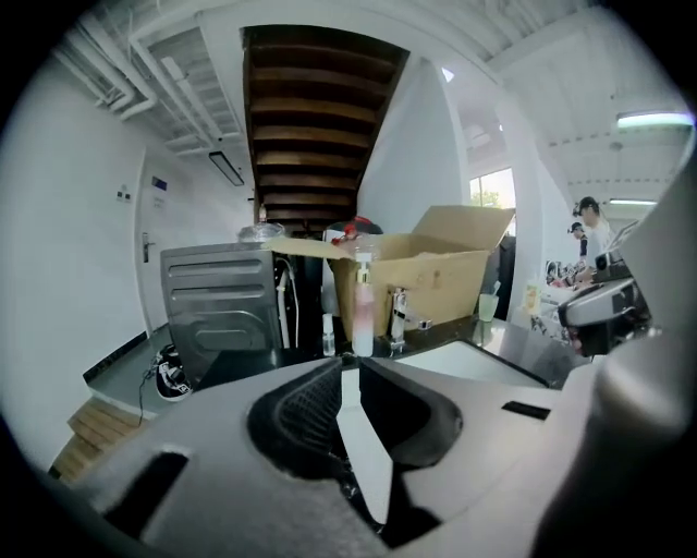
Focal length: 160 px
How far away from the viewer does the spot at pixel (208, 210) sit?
The depth is 7.7 ft.
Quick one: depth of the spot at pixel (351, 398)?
The spot at pixel (351, 398) sits about 0.9 ft away.
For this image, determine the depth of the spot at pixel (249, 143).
3.8 ft from the camera.
